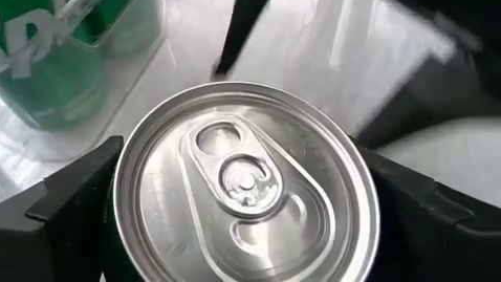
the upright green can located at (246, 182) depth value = 77 mm
